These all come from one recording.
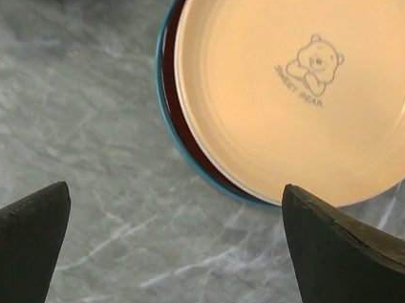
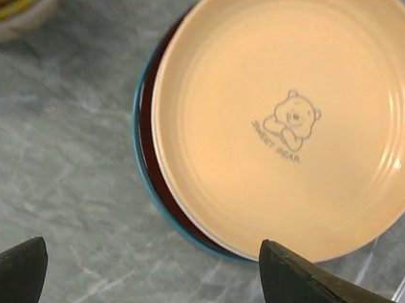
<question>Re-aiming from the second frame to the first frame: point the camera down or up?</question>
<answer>down</answer>
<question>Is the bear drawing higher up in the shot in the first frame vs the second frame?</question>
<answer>yes</answer>
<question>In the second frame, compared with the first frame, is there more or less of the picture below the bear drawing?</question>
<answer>less</answer>
